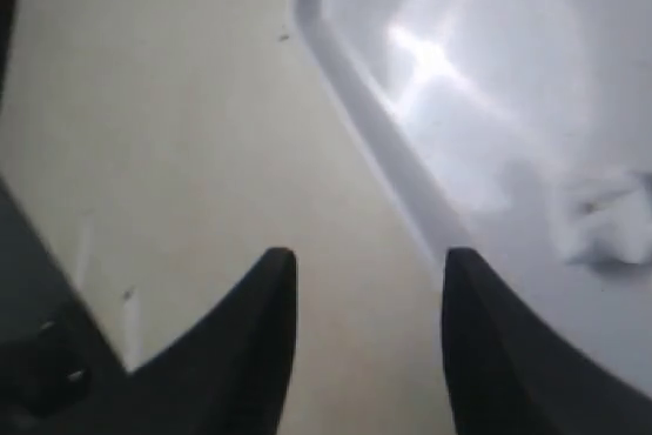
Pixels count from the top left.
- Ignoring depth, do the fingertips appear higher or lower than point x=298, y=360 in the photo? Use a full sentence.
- The fingertips are higher in the photo.
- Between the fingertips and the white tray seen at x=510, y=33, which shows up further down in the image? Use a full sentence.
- The fingertips are further down in the image.
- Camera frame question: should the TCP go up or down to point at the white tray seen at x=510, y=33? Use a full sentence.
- To point right at the white tray, the image-frame shift for the gripper is up.
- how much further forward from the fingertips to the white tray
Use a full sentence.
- The remaining forward travel before the fingers are even with the white tray is 0.099 m.
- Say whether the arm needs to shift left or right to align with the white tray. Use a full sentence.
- The white tray lies to the gripper's right.
